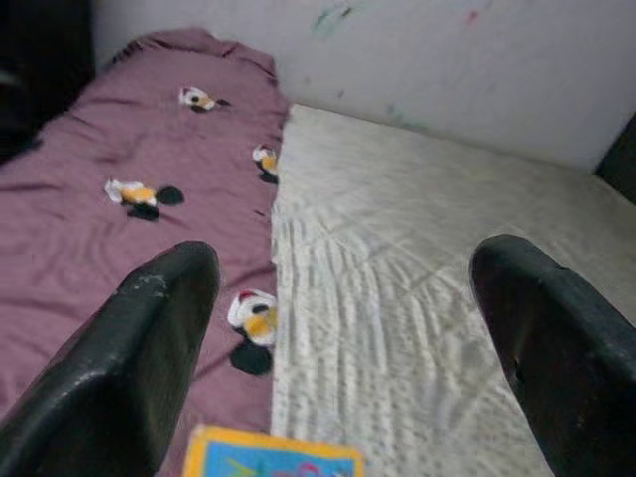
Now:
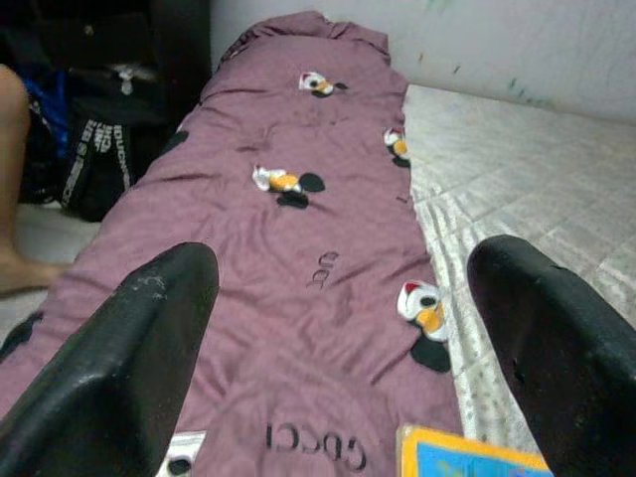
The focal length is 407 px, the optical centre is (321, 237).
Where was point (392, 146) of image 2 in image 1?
[260, 162]
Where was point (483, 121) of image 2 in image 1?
[360, 142]
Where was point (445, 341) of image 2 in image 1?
[271, 346]
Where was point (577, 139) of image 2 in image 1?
[443, 161]
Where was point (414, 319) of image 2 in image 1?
[241, 326]
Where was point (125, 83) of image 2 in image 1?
out of view
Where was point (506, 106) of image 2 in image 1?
[385, 129]
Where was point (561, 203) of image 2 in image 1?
[415, 218]
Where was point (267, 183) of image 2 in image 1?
[120, 195]
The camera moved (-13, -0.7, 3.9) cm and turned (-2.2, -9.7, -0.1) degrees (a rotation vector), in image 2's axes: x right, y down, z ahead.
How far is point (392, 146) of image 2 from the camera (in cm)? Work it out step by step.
In image 1: (260, 162)
Lens distortion: small
With the camera's turn undone = (260, 162) rotated by (2.2, 9.7, 0.1) degrees = (329, 147)
Disparity in x = 329 - 392 = -63 px
Pixels from centre = 329 - 321 = 8 px
Depth = (focal length * move right - pixels from centre * move ahead) / disparity = (407 * (-13) - 8 * 3.9) / (-63) = (-5291 - 31.2) / (-63) = -5322.2 / (-63) = 84.5 cm
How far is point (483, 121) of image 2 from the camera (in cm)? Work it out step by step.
In image 1: (360, 142)
Lens distortion: small
With the camera's turn undone = (360, 142) rotated by (2.2, 9.7, 0.1) degrees = (432, 122)
Disparity in x = 432 - 483 = -51 px
Pixels from centre = 432 - 321 = 111 px
Depth = (focal length * move right - pixels from centre * move ahead) / disparity = (407 * (-13) - 111 * 3.9) / (-51) = (-5291 - 432.9) / (-51) = -5723.9 / (-51) = 112.2 cm
